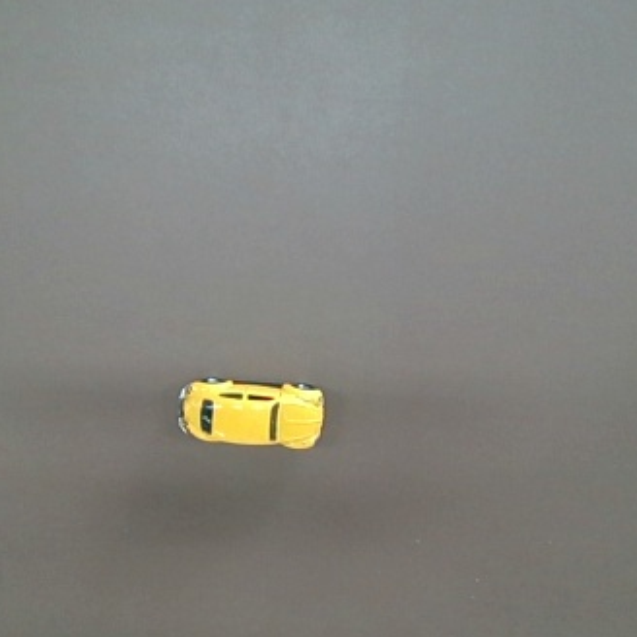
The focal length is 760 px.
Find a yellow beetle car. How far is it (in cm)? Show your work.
Location: (251, 414)
Opposite edges: (178, 408), (323, 419)
Apparent span = √((323 - 178)² + (419 - 408)²) = 145 px
True span ≈ 11.0 cm
Depth = focal length · true span / apparent span = 760 · 11.0 / 145 = 57.7 cm
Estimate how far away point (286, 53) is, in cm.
53.1
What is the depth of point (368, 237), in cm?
56.0
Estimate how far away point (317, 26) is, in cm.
52.7
